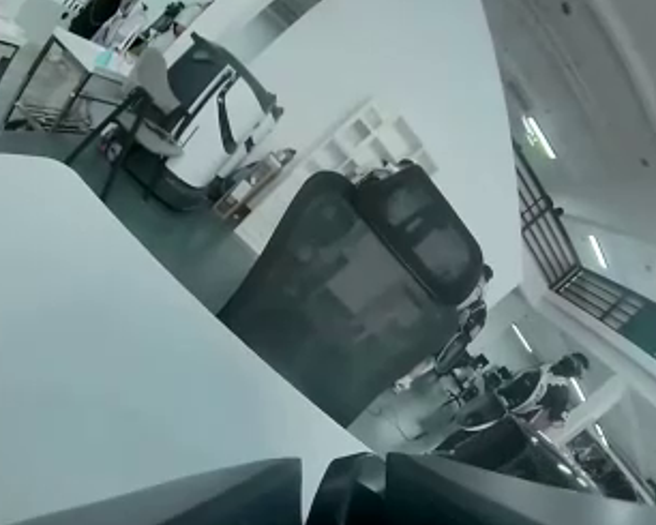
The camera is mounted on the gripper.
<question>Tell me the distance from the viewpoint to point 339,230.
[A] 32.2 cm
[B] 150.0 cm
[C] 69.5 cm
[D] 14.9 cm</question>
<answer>C</answer>
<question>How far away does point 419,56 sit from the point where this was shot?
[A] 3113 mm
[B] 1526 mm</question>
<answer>A</answer>
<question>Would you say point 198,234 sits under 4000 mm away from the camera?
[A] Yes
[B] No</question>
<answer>A</answer>
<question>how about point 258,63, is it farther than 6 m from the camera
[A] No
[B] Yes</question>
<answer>A</answer>
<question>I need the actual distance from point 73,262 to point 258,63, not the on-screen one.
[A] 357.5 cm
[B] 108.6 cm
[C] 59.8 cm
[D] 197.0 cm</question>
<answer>A</answer>
